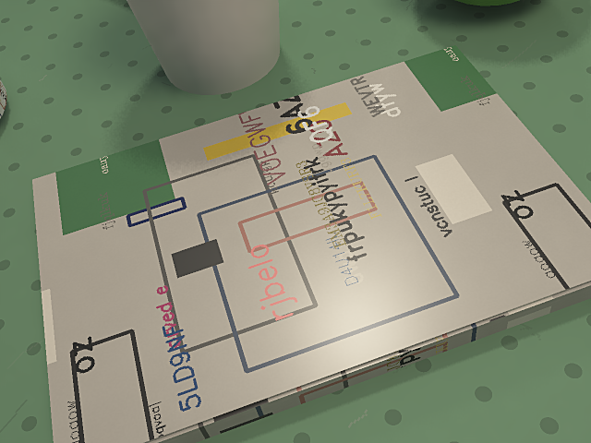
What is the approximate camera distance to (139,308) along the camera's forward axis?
0.225m

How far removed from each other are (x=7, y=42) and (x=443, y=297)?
0.902 feet

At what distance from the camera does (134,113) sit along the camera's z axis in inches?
12.08

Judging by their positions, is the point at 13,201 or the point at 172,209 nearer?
the point at 172,209

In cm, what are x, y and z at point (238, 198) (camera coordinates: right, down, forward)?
(-2.1, -0.8, 25.1)

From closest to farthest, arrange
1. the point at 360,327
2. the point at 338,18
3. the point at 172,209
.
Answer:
the point at 360,327 < the point at 172,209 < the point at 338,18

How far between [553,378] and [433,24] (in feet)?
0.603

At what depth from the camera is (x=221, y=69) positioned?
295mm

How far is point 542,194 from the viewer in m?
0.233

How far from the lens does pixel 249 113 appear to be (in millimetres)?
281

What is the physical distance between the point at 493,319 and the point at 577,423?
0.036 metres

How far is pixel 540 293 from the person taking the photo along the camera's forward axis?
208 mm

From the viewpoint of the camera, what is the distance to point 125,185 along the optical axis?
0.865 ft

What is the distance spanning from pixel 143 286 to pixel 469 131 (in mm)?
133

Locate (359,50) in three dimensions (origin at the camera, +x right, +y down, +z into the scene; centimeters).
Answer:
(3.0, -7.9, 31.4)

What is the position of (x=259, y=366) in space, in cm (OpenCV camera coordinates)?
(-1.1, 4.4, 20.5)

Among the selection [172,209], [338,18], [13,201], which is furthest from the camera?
[338,18]

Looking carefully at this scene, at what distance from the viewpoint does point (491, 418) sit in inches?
7.66

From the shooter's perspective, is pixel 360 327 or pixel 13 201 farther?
pixel 13 201

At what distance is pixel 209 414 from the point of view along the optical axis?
19.7 centimetres

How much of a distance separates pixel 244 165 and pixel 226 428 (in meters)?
0.103

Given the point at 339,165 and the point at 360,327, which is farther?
the point at 339,165

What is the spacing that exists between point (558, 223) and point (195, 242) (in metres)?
0.124
